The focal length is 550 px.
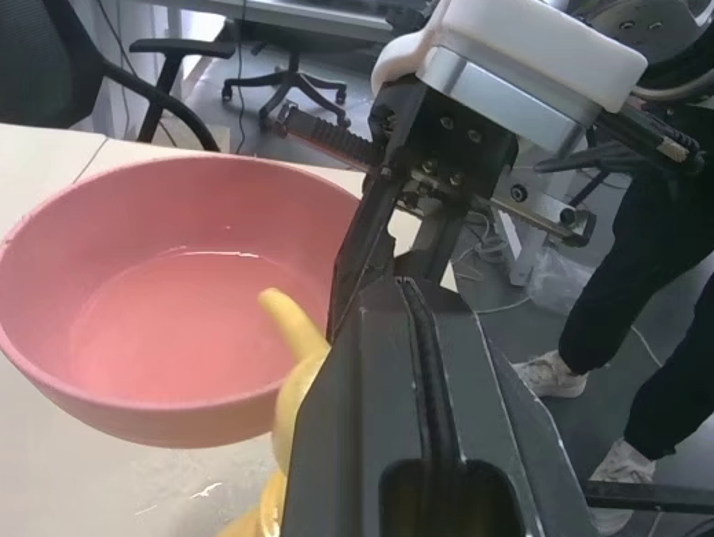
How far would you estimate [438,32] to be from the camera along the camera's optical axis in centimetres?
13.1

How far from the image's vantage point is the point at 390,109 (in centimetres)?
16.6

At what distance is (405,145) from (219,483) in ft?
0.871

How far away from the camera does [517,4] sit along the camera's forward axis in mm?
118

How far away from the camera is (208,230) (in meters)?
0.266

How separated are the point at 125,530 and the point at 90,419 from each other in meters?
0.179

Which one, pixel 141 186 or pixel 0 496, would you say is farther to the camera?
pixel 0 496

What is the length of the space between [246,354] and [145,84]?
105.9 cm

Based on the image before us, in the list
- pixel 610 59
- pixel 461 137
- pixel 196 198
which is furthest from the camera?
pixel 196 198

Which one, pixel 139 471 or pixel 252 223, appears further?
pixel 139 471

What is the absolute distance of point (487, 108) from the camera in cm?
12.9

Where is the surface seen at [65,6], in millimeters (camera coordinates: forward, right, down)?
(1052, -571, -515)

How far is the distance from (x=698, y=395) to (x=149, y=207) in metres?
1.056

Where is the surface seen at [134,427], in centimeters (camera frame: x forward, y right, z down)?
(16.5, -6.8, 4.8)

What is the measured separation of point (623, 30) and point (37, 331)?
0.255m

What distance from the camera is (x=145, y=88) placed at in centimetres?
111.8

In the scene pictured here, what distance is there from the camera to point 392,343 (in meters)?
0.071

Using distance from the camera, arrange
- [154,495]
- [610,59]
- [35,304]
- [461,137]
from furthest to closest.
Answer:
[154,495] > [35,304] > [461,137] > [610,59]

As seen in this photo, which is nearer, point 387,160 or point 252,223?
point 387,160

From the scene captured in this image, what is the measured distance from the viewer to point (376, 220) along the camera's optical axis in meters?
0.167

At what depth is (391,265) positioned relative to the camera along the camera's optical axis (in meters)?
0.184

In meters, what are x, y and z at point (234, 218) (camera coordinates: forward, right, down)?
(0.266, -0.060, -0.025)

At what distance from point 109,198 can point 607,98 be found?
20.5 centimetres
